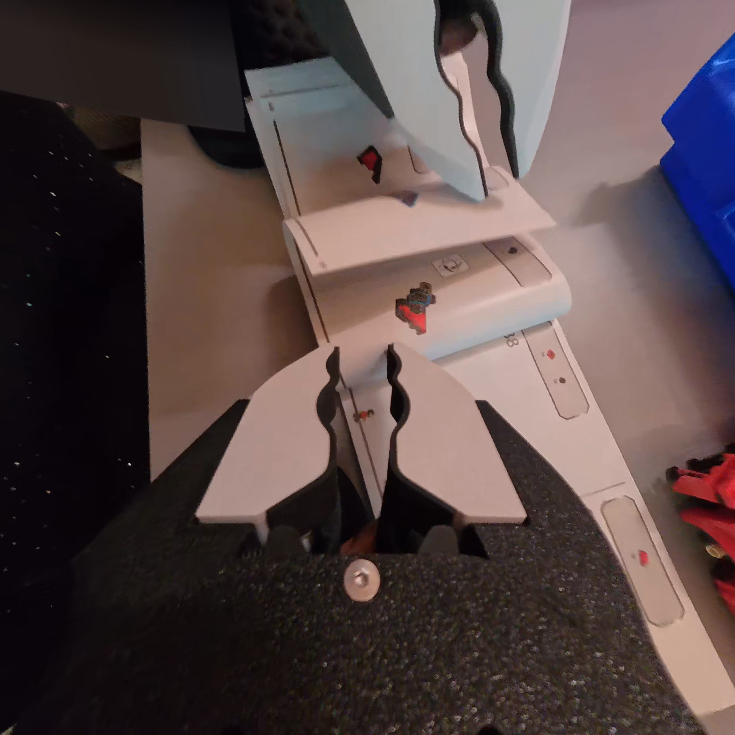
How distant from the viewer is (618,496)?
0.152 meters

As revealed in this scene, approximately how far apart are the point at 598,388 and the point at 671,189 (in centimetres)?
13.8

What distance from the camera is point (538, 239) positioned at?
0.185 meters

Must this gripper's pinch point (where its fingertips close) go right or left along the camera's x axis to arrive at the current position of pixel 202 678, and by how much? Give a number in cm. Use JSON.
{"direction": "left", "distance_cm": 2.0}

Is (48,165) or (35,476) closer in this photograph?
(35,476)

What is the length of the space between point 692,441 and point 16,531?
32.6 centimetres

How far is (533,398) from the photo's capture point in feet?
0.539

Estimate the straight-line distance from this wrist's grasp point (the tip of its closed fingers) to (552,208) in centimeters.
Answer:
15.2

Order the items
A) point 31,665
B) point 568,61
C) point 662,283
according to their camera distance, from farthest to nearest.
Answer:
point 568,61 → point 662,283 → point 31,665

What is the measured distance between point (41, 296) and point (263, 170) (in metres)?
0.145

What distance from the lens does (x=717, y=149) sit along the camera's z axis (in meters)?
0.148

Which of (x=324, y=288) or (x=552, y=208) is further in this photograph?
(x=552, y=208)

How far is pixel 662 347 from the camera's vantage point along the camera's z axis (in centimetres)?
16.8

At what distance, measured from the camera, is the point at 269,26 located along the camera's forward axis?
0.674ft

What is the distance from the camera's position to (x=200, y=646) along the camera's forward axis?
0.043 meters

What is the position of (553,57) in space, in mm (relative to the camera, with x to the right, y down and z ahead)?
(68, -113, 112)

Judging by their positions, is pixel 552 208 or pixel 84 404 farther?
pixel 552 208

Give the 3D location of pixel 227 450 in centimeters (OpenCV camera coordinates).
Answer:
(-3.5, 2.1, 7.7)

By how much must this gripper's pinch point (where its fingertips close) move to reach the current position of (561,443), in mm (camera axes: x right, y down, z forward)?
(102, 49, 15)

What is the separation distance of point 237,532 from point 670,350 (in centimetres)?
22.2

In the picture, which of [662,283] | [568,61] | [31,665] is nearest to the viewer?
[31,665]

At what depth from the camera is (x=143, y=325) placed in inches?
7.25

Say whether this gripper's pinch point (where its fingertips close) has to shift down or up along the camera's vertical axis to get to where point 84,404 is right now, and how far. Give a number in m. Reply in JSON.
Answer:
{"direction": "down", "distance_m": 0.030}

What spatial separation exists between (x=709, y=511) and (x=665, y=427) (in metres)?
0.040

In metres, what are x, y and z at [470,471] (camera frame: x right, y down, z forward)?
(0.024, 0.024, 0.072)

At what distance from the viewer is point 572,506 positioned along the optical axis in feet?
0.212

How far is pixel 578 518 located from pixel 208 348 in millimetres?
183
